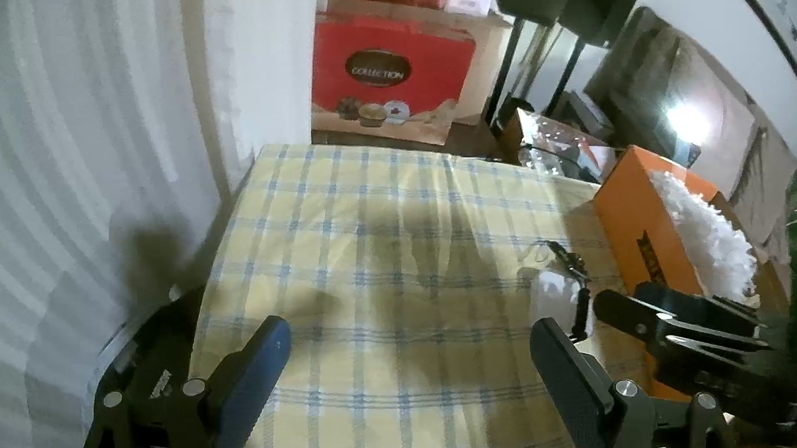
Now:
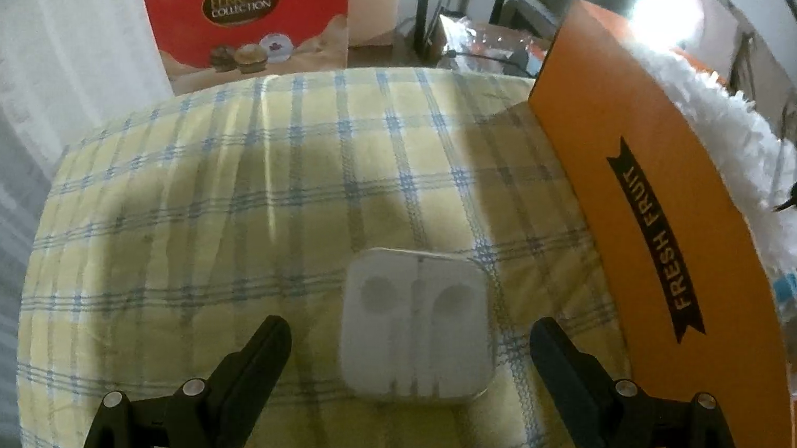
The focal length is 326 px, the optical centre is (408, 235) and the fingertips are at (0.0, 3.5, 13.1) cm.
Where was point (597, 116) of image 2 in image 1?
[631, 216]
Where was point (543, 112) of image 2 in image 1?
[601, 210]
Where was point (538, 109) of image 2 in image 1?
[598, 207]
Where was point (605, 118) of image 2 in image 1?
[636, 218]
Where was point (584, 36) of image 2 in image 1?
[632, 172]
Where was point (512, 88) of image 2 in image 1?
[584, 190]
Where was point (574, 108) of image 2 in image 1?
[621, 211]
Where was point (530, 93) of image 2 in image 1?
[594, 195]
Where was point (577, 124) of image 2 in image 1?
[621, 220]
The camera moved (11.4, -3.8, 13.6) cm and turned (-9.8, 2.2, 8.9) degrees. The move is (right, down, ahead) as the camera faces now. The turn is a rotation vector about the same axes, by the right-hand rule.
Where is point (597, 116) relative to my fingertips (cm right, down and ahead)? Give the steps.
Match in image 1: (631, 216)
Lens distortion: too large to triangulate
Depth: about 14.8 cm
Right of the camera: about 10.3 cm
Down from the camera: about -6.5 cm
Offset = (right, down, depth) - fingertips = (10.3, -6.5, 14.8) - (0.0, 3.5, 13.1) = (10.3, -10.0, 1.7) cm
Would the fingertips close on that exact spot? no
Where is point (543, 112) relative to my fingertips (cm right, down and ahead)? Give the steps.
Match in image 1: (601, 210)
Lens distortion: too large to triangulate
Depth: about 20.4 cm
Right of the camera: about 9.5 cm
Down from the camera: about -8.6 cm
Offset = (right, down, depth) - fingertips = (9.5, -8.6, 20.4) - (0.0, 3.5, 13.1) = (9.5, -12.1, 7.3) cm
Would the fingertips close on that exact spot? no
